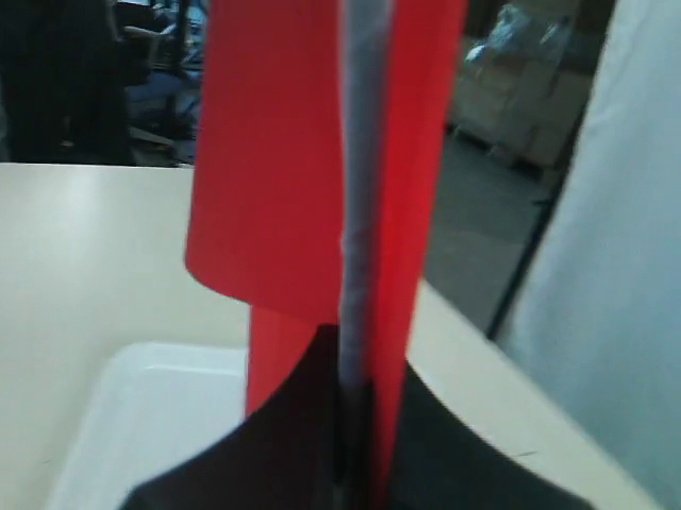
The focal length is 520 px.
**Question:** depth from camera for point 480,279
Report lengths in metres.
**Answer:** 2.670 m

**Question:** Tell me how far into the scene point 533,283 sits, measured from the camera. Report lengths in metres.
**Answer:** 1.312 m

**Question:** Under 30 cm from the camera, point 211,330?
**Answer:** No

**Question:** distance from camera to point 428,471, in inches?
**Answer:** 2.5 in

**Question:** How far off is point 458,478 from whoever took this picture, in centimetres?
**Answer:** 6.1 cm

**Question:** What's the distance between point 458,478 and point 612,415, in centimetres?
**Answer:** 112.8 cm

